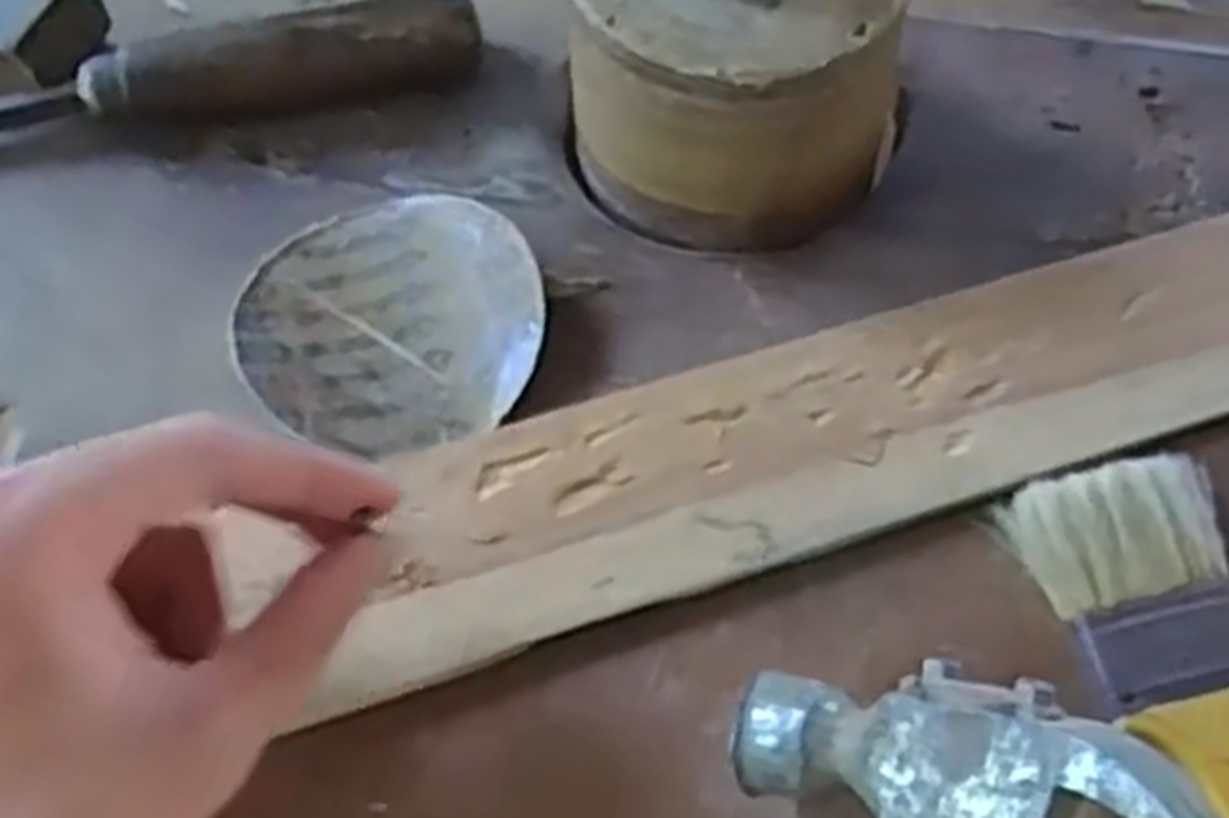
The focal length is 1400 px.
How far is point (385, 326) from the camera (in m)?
0.40
